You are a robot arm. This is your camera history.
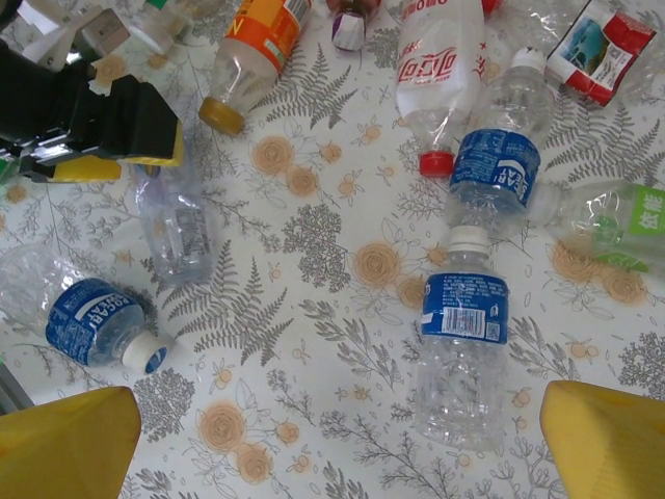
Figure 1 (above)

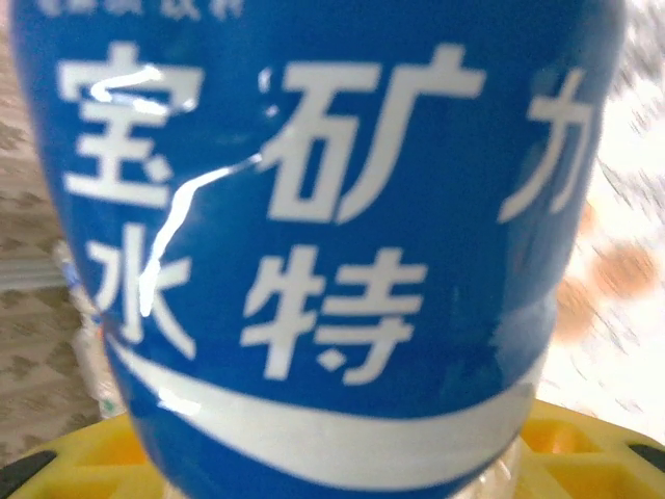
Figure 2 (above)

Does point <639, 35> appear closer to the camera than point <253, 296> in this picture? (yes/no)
No
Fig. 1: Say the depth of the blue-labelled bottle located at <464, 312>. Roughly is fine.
Maybe 28 cm.
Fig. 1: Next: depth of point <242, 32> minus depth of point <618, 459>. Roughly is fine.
It's 29 cm farther away.
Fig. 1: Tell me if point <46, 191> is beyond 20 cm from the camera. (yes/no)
Yes
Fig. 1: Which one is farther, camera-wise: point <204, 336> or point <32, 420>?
Point <204, 336> lies farther out.
